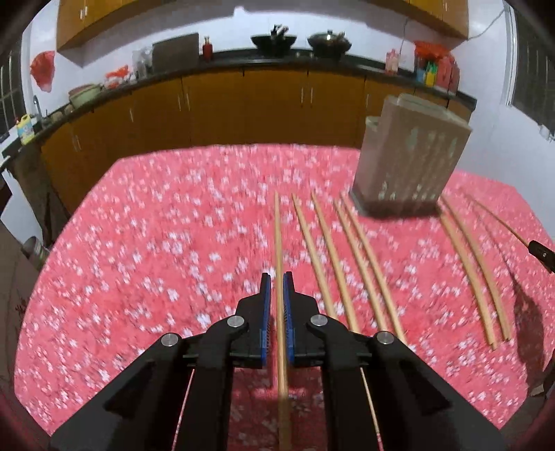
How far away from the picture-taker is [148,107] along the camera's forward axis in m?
1.061

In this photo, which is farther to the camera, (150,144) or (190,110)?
(150,144)

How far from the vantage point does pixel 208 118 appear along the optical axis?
119.7 cm

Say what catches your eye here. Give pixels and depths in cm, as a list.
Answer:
- desk [146, 222]: 23.4 cm
- beige slotted utensil holder [409, 160]: 19.2 cm

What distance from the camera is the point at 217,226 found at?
0.765 feet

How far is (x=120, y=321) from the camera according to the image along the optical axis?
14.5cm

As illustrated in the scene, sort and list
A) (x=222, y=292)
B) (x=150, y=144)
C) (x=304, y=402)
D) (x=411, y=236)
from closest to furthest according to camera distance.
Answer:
(x=304, y=402) < (x=222, y=292) < (x=411, y=236) < (x=150, y=144)

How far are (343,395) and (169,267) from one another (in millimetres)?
194

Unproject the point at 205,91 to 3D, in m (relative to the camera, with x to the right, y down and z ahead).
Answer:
(-0.436, -0.812, 1.062)

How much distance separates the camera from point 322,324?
0.246ft

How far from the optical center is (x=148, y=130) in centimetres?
117.7

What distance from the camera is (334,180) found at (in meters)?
0.302

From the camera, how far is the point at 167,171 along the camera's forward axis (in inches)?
12.43

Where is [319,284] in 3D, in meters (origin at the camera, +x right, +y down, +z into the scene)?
(0.038, 0.053, 0.184)

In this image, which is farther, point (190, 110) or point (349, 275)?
point (190, 110)

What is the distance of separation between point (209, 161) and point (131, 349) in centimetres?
29.5

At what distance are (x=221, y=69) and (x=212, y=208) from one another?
1.174 metres

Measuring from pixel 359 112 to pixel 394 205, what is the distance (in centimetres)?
130.1
